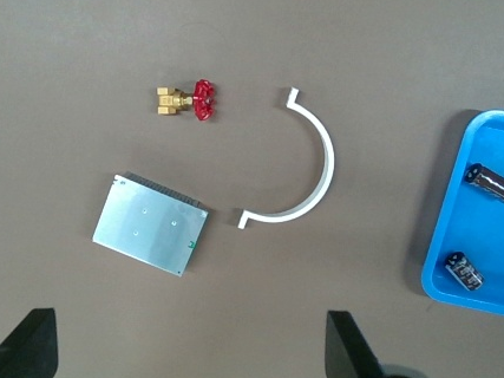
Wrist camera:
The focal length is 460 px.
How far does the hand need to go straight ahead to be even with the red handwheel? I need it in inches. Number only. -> 16.5
